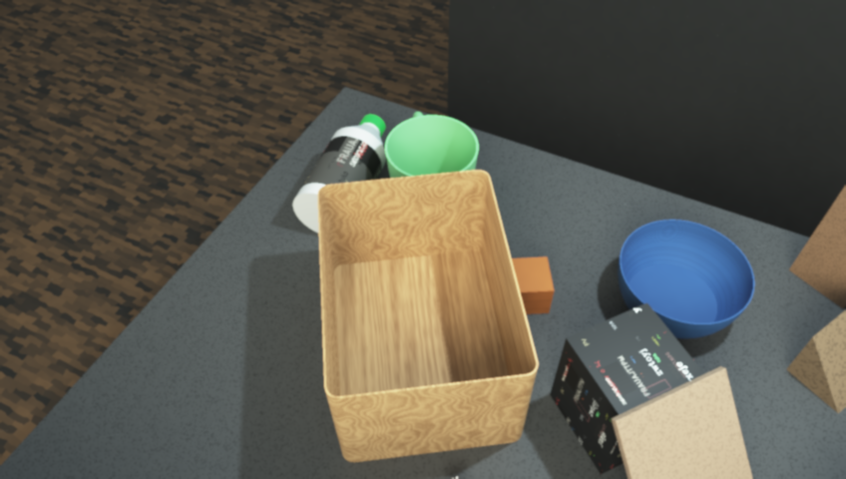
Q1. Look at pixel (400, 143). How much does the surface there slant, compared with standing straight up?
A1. 5°

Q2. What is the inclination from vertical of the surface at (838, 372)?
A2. 43°

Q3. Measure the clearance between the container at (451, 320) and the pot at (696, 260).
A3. 0.120 m

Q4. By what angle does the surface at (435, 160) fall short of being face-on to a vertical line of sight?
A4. 85°

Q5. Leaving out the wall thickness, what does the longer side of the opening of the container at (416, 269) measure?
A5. 0.219 m

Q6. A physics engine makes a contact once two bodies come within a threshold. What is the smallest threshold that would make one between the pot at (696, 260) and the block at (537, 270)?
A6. 0.066 m

